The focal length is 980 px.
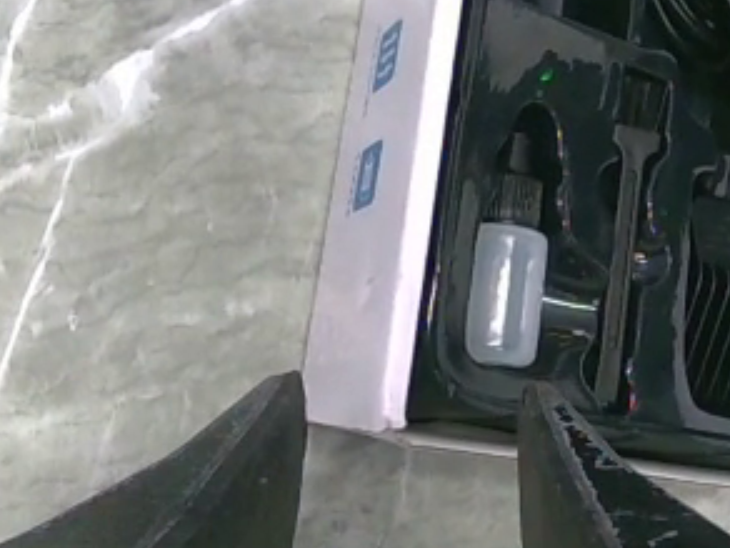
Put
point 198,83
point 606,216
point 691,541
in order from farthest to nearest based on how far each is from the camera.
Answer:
point 198,83 > point 606,216 > point 691,541

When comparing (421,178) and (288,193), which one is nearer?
(421,178)

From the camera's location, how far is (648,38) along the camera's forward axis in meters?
0.266

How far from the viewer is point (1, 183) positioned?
0.233 meters

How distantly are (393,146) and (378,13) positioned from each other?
0.053 m

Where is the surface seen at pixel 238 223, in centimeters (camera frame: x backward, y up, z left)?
(-25.2, 1.3, 3.1)

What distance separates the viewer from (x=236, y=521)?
4.11 inches

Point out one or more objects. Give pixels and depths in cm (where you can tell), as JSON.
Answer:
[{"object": "small clear bottle", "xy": [511, 281]}, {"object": "brush", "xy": [626, 253], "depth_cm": 23.2}]

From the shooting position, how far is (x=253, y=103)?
0.256 metres

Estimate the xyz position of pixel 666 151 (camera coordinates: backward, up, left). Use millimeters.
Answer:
(-239, 31, -75)

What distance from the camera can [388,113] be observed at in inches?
8.90

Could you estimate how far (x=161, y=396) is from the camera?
24.2 centimetres

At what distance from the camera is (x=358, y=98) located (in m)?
0.255

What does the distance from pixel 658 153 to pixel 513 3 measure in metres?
0.052

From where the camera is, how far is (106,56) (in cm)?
24.4

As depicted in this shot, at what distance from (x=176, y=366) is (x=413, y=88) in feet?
0.294

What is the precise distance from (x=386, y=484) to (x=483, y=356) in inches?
2.48

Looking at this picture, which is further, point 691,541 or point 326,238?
point 326,238
